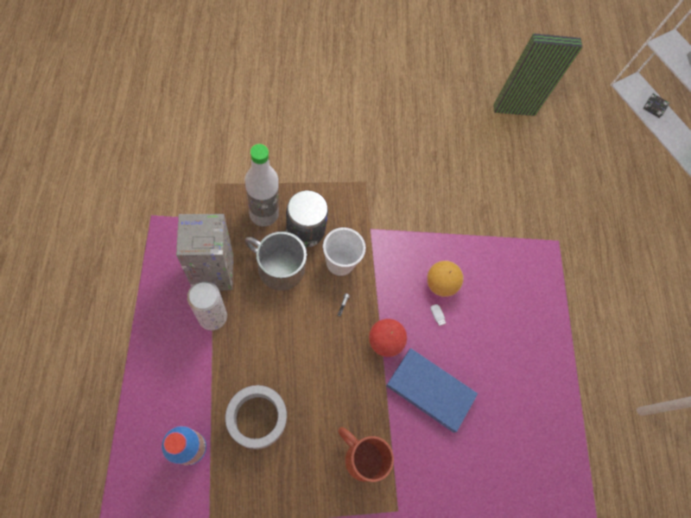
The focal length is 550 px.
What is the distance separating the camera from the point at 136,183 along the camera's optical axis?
1.927 metres

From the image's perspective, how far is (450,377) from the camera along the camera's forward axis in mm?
1023

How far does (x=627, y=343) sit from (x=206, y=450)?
5.048ft

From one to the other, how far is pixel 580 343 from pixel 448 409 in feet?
3.516

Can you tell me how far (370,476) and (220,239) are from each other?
48.7 centimetres

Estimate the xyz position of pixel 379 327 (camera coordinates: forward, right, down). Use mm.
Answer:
(1006, 63, 126)

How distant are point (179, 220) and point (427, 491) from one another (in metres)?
0.637

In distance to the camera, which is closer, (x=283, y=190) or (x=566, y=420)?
(x=566, y=420)

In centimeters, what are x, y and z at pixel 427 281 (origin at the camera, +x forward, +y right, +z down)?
(108.2, 16.3, 4.5)

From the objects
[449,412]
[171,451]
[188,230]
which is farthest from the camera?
[449,412]

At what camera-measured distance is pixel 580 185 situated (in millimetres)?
2118

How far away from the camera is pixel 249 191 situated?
1004mm

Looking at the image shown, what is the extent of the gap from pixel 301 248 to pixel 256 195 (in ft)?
0.433

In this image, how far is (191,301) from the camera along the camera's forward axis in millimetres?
912

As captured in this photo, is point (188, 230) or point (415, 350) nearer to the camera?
point (188, 230)

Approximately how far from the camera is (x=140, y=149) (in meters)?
1.978

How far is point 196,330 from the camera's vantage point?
3.382ft

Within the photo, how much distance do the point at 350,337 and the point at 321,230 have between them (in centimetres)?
21.4

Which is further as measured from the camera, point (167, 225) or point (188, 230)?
point (167, 225)

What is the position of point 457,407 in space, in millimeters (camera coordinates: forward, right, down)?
(1003, 205, 273)

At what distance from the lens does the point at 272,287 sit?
1069 mm

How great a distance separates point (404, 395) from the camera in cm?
100.2

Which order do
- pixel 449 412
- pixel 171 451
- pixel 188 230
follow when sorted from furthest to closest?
pixel 449 412
pixel 188 230
pixel 171 451
